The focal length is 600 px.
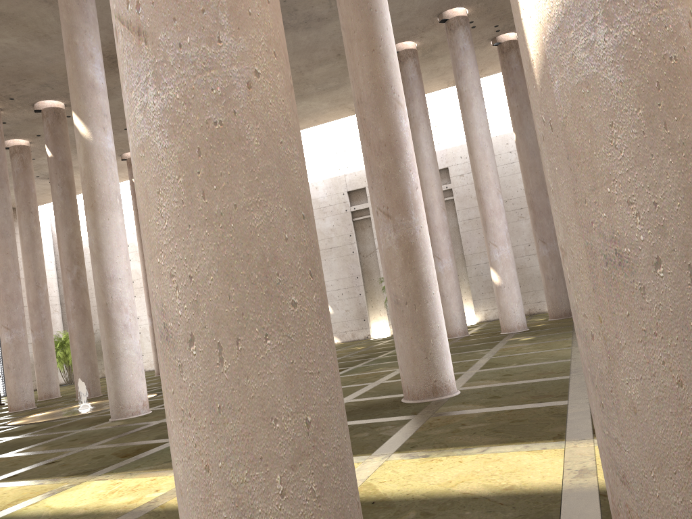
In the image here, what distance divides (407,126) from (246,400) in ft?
24.3

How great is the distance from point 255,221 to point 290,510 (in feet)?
3.79

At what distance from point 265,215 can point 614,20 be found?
175 cm

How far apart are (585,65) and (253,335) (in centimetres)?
189

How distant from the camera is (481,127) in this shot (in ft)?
62.5

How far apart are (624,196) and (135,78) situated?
218 cm

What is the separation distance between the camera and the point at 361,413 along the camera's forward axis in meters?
8.54

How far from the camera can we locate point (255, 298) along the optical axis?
242 centimetres

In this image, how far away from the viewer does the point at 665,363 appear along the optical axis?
2535mm

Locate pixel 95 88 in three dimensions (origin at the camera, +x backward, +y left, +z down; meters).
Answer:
(-13.38, 5.59, -3.82)

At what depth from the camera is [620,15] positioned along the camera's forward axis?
2.63 metres

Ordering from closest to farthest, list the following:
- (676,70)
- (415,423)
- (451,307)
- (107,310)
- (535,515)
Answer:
1. (676,70)
2. (535,515)
3. (415,423)
4. (107,310)
5. (451,307)

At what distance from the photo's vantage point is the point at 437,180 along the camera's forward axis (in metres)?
20.9

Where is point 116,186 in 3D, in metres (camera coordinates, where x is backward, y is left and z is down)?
(-13.37, 5.12, -1.64)

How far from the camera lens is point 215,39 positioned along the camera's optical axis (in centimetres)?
251

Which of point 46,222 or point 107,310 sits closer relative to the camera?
point 107,310

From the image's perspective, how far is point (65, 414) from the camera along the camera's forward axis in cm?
1592

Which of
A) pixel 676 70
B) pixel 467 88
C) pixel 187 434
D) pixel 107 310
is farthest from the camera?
pixel 467 88

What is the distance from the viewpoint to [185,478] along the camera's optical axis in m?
2.45

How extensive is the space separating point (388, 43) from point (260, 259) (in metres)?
7.57

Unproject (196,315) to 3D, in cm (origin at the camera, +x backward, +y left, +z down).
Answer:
(-241, 60, 22)

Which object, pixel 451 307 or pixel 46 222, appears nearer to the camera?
pixel 451 307
